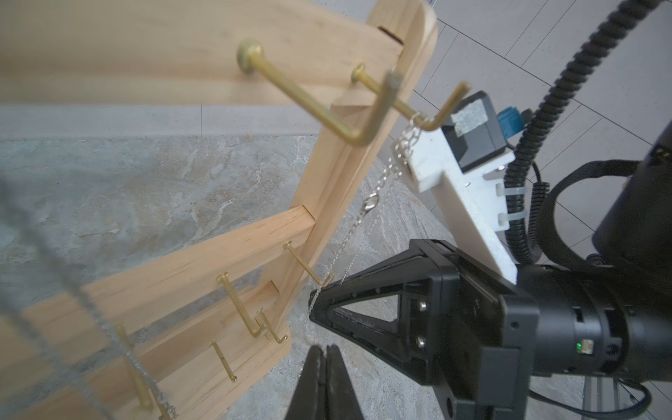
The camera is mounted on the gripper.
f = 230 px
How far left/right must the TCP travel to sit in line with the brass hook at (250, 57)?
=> About 17 mm to the left.
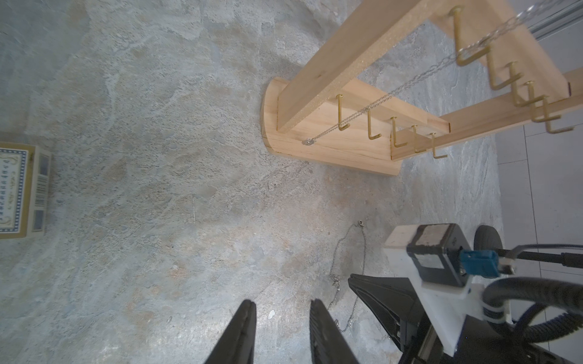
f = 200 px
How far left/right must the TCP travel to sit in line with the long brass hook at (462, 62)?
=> About 91 mm to the right.
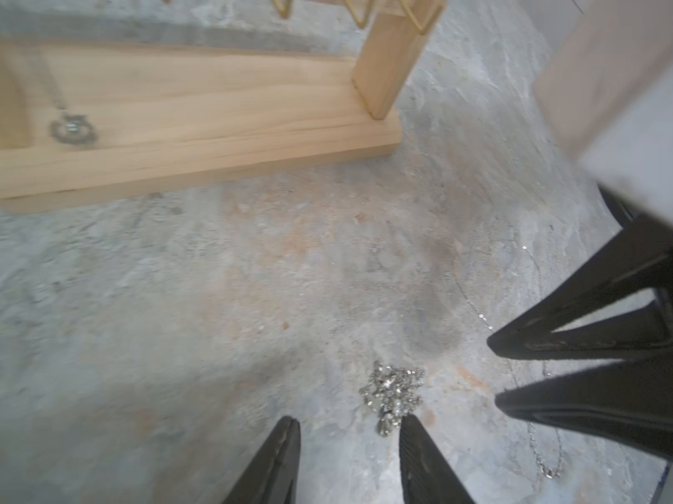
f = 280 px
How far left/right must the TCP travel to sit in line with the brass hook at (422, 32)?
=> About 43 mm to the right.
